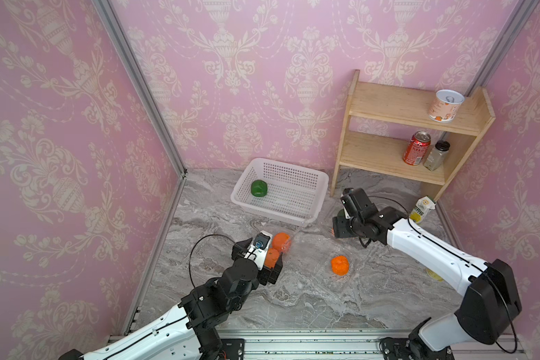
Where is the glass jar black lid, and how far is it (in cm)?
(434, 162), 89.8 cm
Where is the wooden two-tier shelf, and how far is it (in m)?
(409, 108), 0.802 m
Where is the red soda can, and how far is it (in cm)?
(415, 150), 88.5 cm
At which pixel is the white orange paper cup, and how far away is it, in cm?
(445, 108), 72.4 cm
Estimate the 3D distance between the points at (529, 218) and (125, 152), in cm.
127.7
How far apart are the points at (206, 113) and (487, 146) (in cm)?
105.1
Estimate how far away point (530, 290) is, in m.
0.750
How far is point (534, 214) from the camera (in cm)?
72.7
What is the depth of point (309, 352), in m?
0.768
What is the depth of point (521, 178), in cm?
77.0
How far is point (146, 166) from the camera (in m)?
0.988
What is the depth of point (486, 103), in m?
0.734
